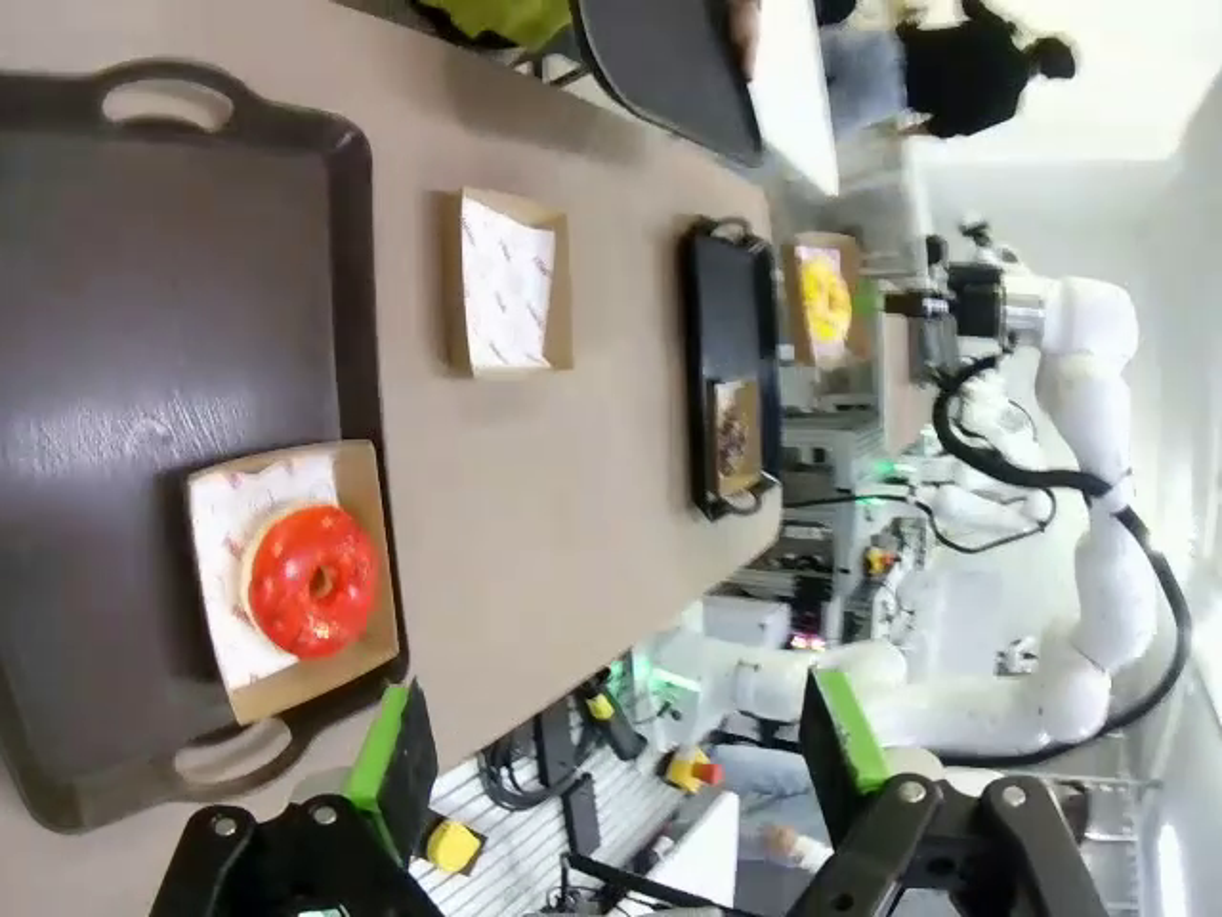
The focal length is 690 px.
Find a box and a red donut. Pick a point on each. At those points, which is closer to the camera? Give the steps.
Box: pixel (506, 297), depth ~ 56.7 cm
Red donut: pixel (312, 583), depth ~ 38.6 cm
Comparison: 38.6 < 56.7
Answer: red donut
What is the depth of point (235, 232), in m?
0.36
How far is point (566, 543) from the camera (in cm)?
65.4
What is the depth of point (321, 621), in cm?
38.4
